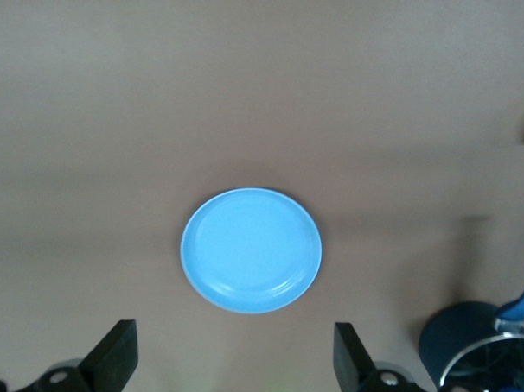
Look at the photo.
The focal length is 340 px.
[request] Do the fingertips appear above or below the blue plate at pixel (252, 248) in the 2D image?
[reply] below
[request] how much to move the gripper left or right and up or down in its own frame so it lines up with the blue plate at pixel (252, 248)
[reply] 0.1 cm to the right and 3.5 cm down
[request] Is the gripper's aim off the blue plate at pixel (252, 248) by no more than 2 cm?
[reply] no
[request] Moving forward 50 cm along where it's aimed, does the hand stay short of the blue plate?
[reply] no
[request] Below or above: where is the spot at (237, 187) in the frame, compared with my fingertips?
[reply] above
